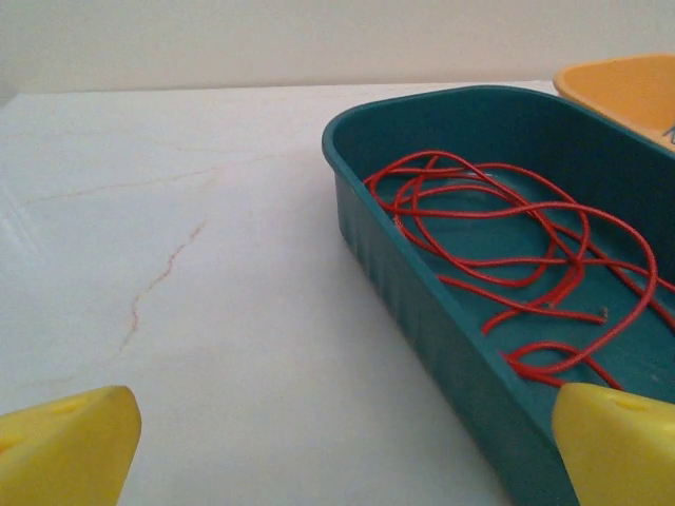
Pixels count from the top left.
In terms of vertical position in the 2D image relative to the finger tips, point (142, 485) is further down.
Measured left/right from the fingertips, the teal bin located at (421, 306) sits 0.03 meters to the right.
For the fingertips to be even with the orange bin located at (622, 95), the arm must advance 0.28 meters.
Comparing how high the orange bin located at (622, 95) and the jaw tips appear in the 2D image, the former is higher.
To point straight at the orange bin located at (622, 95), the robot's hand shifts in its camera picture up.
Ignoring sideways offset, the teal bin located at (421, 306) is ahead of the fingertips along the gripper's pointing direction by 0.07 meters.
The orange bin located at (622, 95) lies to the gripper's right.
